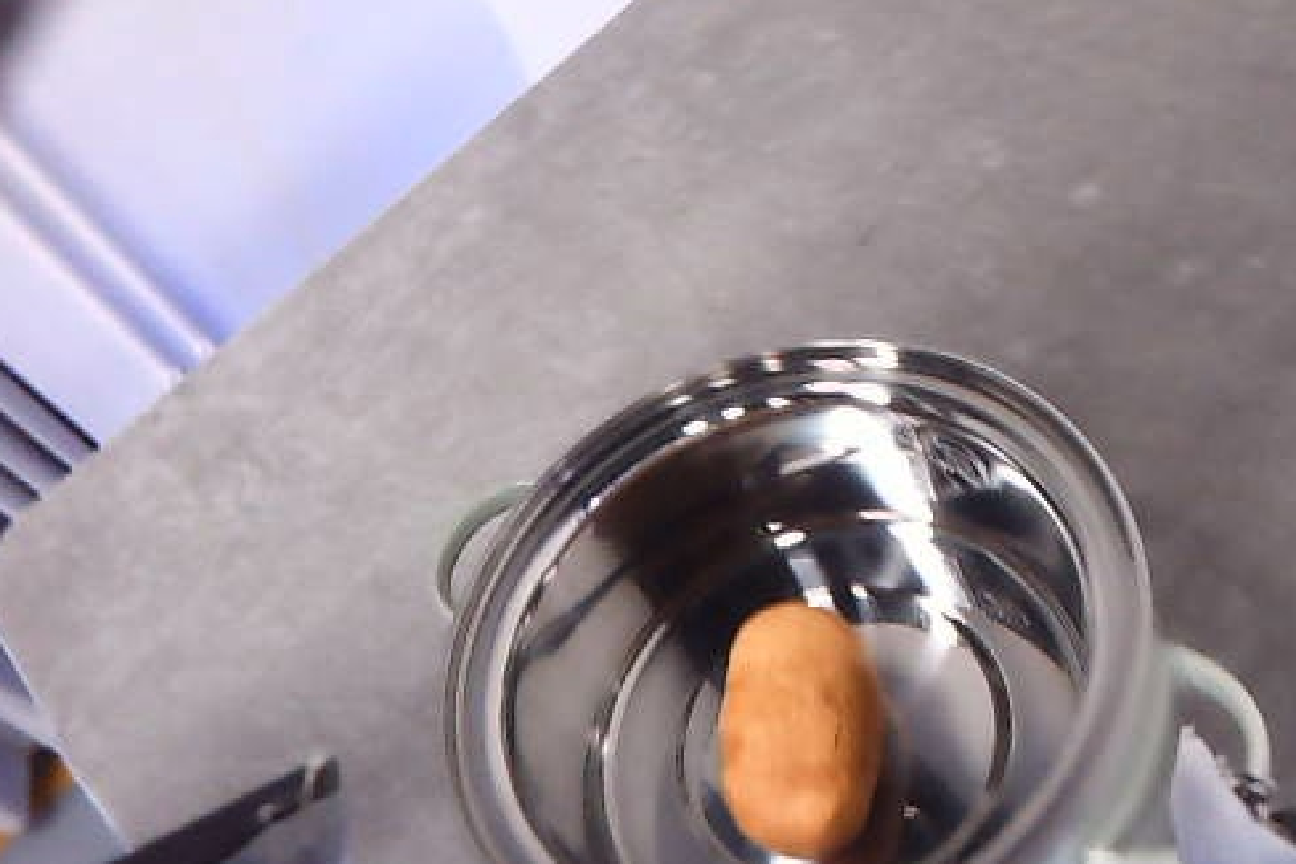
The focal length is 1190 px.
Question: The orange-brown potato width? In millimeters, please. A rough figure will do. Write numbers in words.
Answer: sixty millimetres

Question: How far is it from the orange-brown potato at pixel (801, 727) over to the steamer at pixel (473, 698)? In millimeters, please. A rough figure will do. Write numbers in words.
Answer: one hundred fourteen millimetres

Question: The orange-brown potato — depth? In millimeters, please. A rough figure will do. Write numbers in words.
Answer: three hundred ninety-nine millimetres

